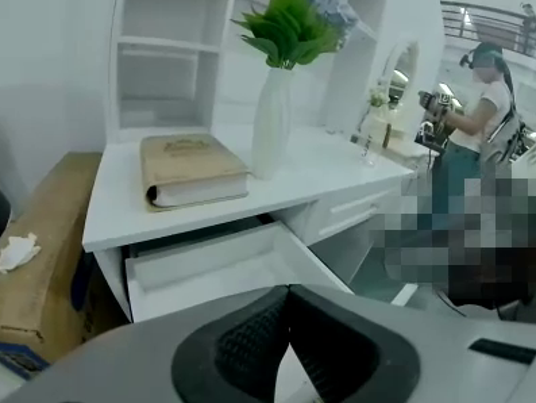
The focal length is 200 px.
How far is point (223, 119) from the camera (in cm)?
81.7
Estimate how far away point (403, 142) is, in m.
1.549
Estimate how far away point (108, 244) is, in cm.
20.0
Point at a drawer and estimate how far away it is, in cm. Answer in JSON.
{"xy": [173, 279], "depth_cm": 36.2}
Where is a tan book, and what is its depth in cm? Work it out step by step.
Pixel: (185, 169)
Opposite edges: (142, 175), (244, 164)
Apparent span = √((244 − 142)² + (175 − 164)²) = 103 px
True span ≈ 15.7 cm
Depth = focal length × true span / apparent span = 200 × 15.7 / 103 = 30.5 cm
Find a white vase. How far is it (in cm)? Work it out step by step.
Pixel: (272, 127)
Opposite edges: (265, 179), (279, 69)
Apparent span = √((279 − 265)² + (179 − 69)²) = 111 px
True span ≈ 20.5 cm
Depth = focal length × true span / apparent span = 200 × 20.5 / 111 = 36.9 cm
